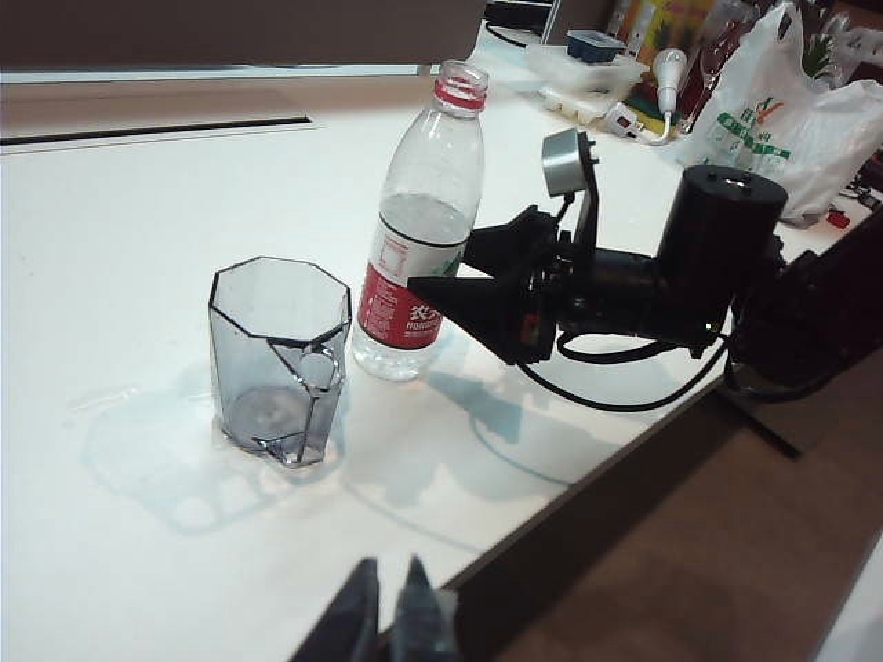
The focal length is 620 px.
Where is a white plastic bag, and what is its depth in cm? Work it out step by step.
Pixel: (770, 123)
Edge pixels: (723, 71), (852, 176)
Size in pixels = √((852 − 723)² + (176 − 71)²) = 166 px
Actual size ≈ 25.8 cm
Distance = focal length × actual size ÷ size in pixels = 620 × 25.8 ÷ 166 = 96.4 cm
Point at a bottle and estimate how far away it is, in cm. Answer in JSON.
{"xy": [431, 196], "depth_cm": 38.8}
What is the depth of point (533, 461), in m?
0.450
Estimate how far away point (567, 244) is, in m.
0.388
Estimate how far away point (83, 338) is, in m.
0.430
